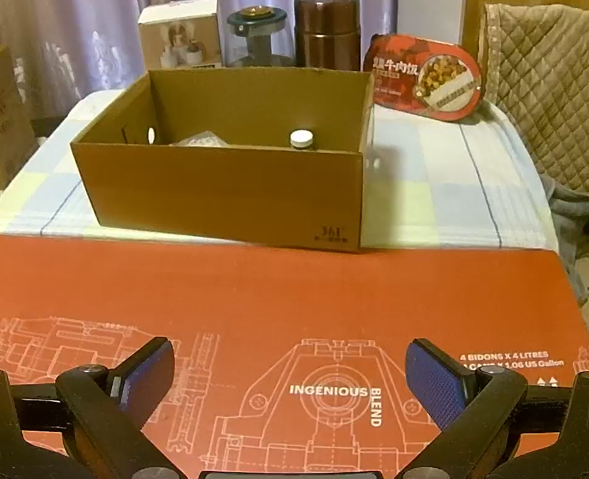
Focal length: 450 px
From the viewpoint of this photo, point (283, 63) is 0.739 m away.
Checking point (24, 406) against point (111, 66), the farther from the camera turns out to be point (111, 66).
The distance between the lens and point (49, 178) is 0.656 m.
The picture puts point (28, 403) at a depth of 0.078 m.
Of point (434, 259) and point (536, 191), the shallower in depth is point (434, 259).
